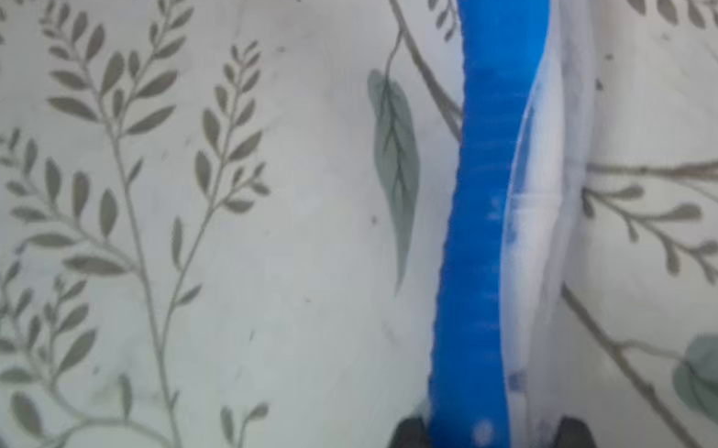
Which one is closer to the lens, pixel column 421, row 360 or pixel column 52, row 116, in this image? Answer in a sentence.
Pixel column 421, row 360 is in front.
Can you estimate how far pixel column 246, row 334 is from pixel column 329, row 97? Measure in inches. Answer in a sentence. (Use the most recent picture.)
It's about 1.8 inches.
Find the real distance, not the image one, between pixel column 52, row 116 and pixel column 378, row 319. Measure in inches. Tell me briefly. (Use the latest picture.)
Around 3.1 inches.
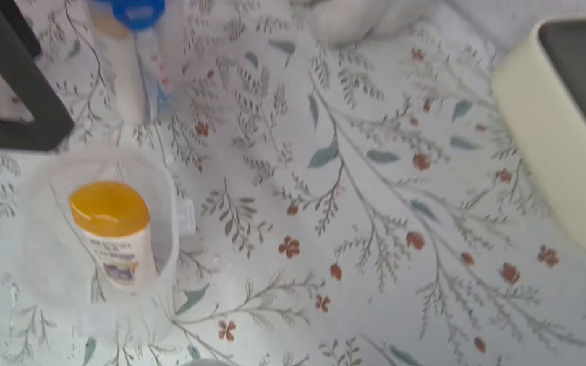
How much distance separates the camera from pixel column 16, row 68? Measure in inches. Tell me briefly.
Estimated at 4.4 inches.
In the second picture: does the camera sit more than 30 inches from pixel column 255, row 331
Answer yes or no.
No.
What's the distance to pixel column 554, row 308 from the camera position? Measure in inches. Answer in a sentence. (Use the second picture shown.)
It's roughly 14.8 inches from the lens.
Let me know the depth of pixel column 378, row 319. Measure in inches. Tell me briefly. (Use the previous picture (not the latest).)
About 4.6 inches.
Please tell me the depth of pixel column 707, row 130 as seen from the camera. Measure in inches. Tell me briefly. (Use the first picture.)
4.3 inches.
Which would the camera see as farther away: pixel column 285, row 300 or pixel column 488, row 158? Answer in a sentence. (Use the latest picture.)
Pixel column 488, row 158 is the more distant one.
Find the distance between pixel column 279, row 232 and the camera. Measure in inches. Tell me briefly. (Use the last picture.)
Close to 13.8 inches.
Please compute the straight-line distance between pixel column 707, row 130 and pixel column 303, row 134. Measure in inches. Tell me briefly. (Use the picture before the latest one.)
3.2 inches or so.
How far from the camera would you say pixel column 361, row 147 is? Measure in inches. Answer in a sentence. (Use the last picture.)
It's about 16.0 inches away.
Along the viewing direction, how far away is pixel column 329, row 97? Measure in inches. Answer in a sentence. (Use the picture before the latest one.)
The camera is 5.1 inches from pixel column 329, row 97.
